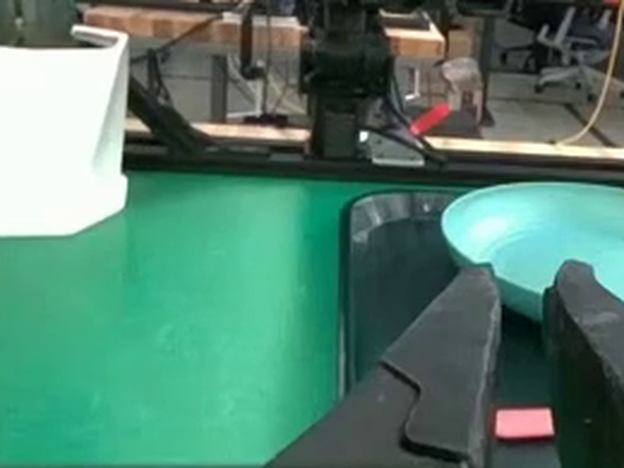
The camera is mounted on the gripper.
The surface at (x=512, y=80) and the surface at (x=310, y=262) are 453.3 centimeters apart.
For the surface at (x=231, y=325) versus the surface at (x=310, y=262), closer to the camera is the surface at (x=231, y=325).
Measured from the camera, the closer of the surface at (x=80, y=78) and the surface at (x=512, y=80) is the surface at (x=80, y=78).
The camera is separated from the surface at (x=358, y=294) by 53.5 centimeters.
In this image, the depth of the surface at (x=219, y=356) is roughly 47.1 centimeters.
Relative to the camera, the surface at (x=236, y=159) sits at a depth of 76.2 centimeters.
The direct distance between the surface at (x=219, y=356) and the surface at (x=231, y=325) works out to 3.5 centimeters.
